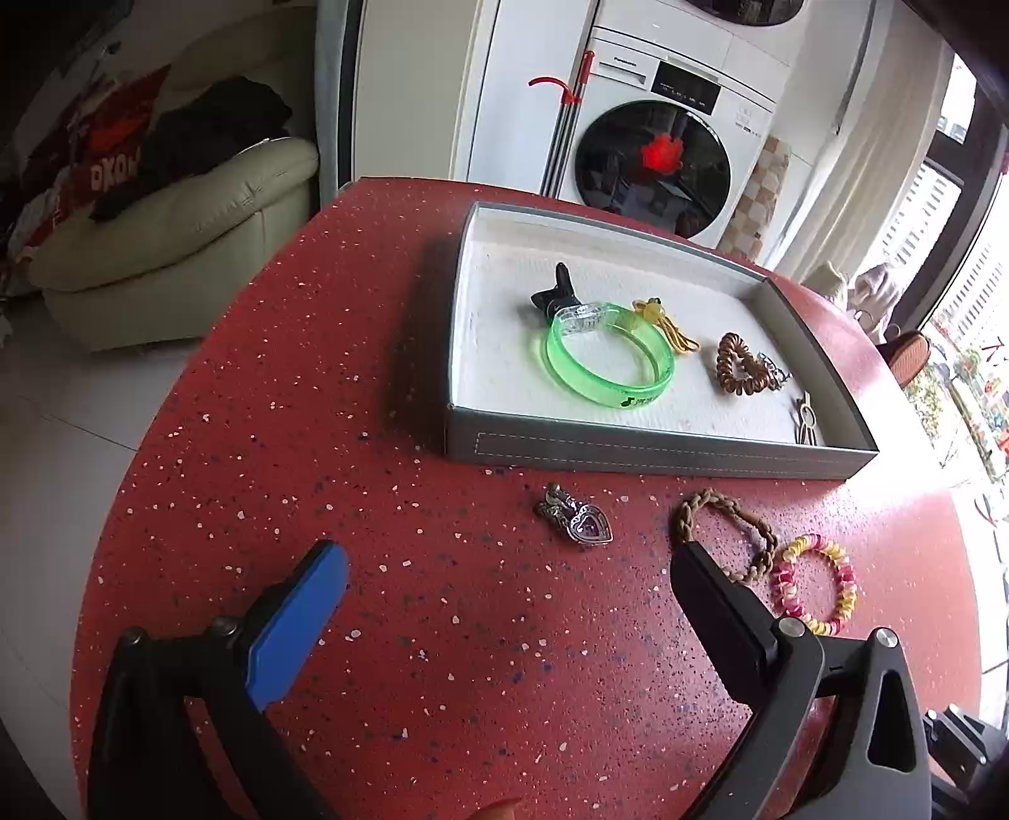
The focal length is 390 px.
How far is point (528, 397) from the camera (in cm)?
19.5
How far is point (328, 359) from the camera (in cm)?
19.5
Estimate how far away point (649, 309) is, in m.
0.220
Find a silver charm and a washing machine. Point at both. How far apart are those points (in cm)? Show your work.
Silver charm: at (586, 525), depth ≈ 16.0 cm
Washing machine: at (667, 140), depth ≈ 83.4 cm
Offset in the image plane ≈ 98.9 cm
Depth offset = 83.4 - 16.0 = 67.4 cm
Straight-line distance = √(offset in the image plane² + depth offset²) = √(98.9² + 67.4²) = 119.7 cm
